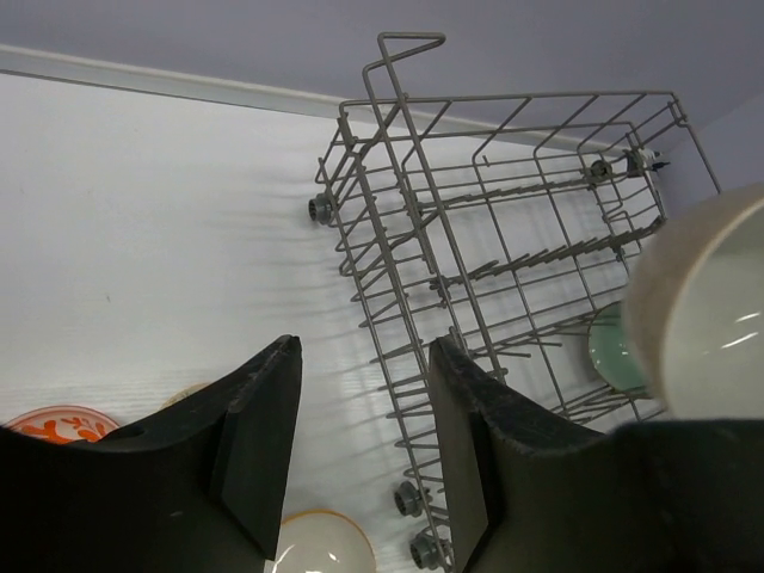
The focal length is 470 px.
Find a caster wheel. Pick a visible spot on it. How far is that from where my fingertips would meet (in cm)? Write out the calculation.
Where the fingertips would meet: pixel (367, 343), depth ≈ 14.9 cm
Caster wheel: pixel (319, 208), depth ≈ 51.4 cm
Ahead = object depth − fingertip depth = 51.4 − 14.9 = 36.5 cm
Right of the fingertips ≈ -6.7 cm
Down from the fingertips ≈ -10.9 cm
Distance = √(ahead² + right² + down²) = √(36.5² + (-6.7)² + (-10.9)²) = 38.7 cm
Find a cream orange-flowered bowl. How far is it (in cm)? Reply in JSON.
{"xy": [60, 424], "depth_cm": 37.4}
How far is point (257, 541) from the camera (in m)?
0.097
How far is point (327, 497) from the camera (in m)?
0.460
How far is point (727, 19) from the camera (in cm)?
55.6
